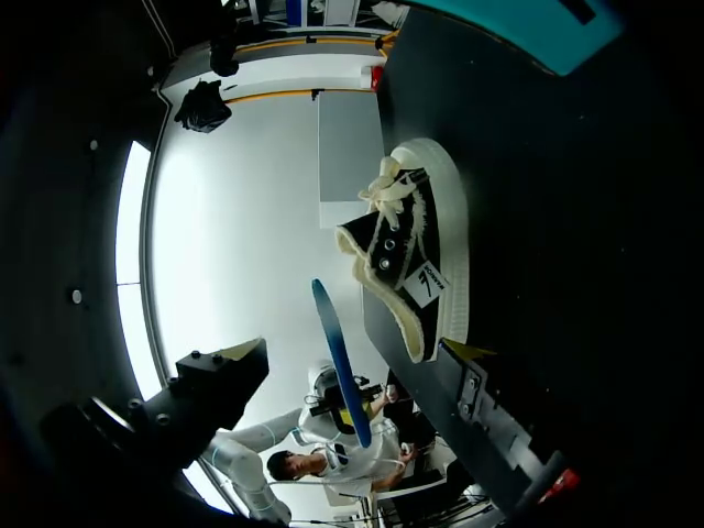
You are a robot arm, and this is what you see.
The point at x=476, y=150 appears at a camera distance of 17 cm.
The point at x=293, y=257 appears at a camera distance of 160 cm.
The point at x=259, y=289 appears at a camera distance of 155 cm.
